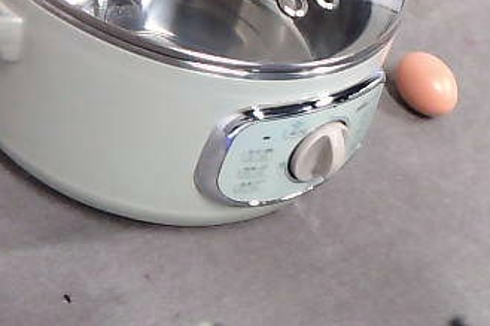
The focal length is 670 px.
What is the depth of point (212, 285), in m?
0.388
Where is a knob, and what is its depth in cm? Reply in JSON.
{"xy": [319, 155], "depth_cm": 35.5}
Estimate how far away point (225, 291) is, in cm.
38.8
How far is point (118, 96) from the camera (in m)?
0.302
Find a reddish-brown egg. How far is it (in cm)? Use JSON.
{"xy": [426, 82], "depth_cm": 53.6}
